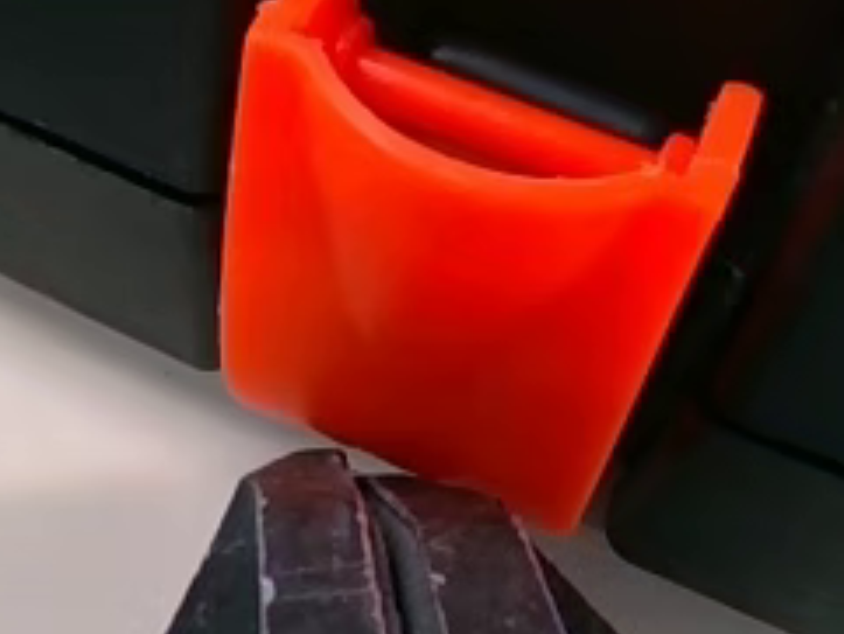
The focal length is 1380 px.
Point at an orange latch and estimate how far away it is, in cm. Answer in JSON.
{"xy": [460, 264], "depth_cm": 7.6}
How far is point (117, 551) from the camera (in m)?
0.129
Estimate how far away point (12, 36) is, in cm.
9.9
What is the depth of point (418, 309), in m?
0.081
